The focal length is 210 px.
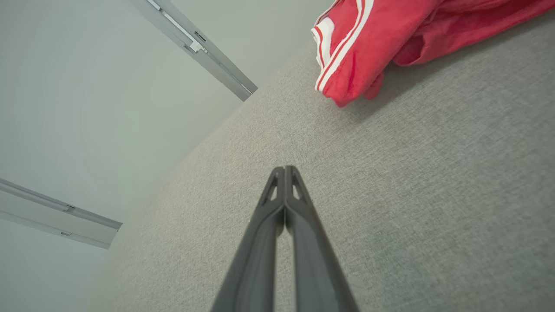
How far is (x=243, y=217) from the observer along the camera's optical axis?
0.737ft

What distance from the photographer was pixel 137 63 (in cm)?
59.6

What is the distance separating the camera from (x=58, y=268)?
2.568 feet

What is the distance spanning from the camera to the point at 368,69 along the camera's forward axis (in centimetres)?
15.5

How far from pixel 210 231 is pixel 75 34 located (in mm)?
660

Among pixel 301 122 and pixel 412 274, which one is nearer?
pixel 412 274

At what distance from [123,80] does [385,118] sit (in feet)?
2.394

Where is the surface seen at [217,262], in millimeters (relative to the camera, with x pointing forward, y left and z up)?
(219, 62, -111)

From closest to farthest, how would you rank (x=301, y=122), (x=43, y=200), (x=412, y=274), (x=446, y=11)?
(x=412, y=274), (x=446, y=11), (x=301, y=122), (x=43, y=200)

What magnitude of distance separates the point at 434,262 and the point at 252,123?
26.5 cm

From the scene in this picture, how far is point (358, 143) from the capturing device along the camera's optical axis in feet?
0.582

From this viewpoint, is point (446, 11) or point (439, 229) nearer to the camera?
point (439, 229)

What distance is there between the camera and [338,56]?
0.177 metres

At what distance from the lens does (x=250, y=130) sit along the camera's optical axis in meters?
0.312

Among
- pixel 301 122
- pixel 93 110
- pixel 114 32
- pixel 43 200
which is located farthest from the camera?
pixel 43 200

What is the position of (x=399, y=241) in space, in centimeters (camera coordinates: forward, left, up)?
(12.8, -7.4, -5.2)

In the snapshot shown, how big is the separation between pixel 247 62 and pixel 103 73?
0.417 metres

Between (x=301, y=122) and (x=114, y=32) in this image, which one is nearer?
(x=301, y=122)

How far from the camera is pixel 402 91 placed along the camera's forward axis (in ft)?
0.572

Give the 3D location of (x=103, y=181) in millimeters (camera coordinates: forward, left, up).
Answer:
(844, 702, -106)

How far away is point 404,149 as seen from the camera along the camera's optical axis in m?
0.150

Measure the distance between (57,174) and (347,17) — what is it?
3.626ft

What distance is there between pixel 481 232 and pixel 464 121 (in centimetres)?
7.0
